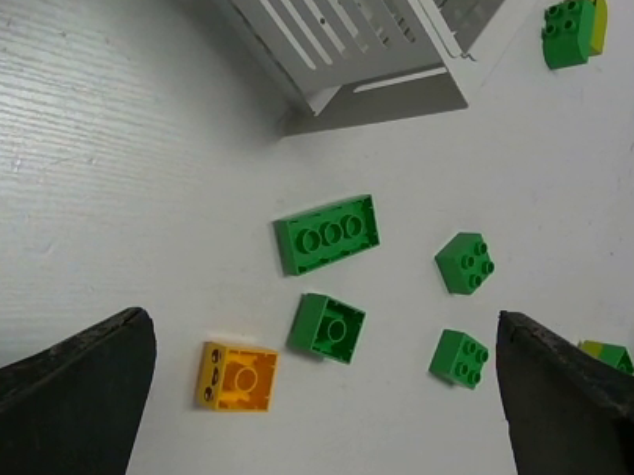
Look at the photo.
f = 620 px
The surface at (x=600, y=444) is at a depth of 8.5 cm.
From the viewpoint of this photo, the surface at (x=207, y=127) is 31.6 cm away.
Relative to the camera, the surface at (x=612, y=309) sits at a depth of 58.6 cm.
